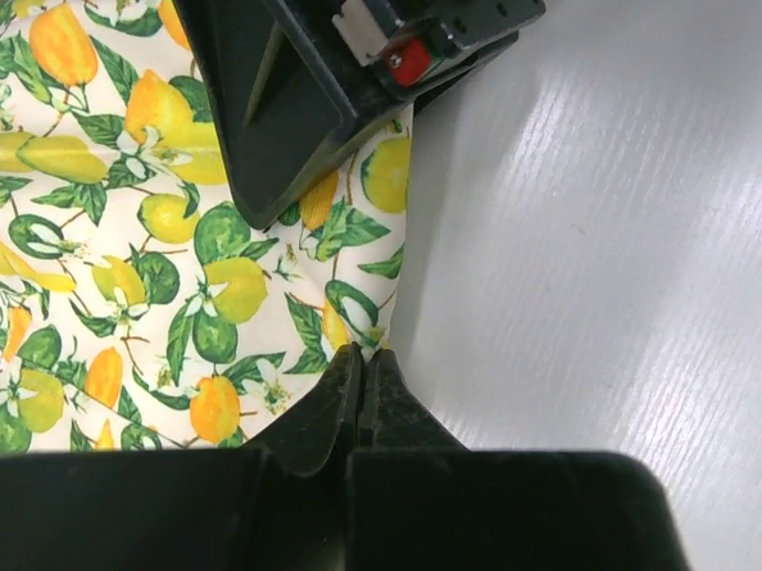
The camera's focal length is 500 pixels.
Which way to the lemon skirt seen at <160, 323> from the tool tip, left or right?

left

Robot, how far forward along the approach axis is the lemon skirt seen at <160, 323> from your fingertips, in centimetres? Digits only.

3

